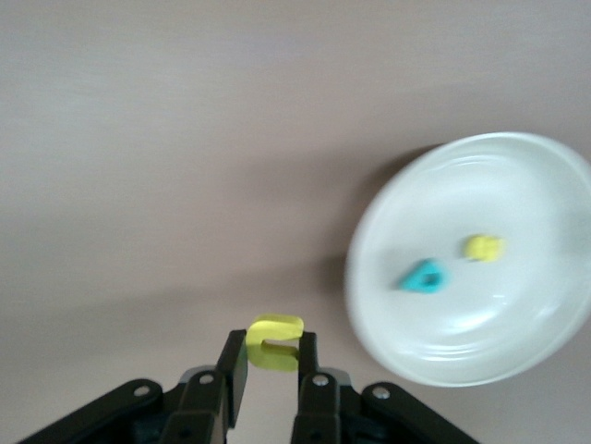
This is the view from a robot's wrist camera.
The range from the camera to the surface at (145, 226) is 256 mm.
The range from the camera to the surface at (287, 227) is 265 mm.
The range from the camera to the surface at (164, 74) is 231 mm.
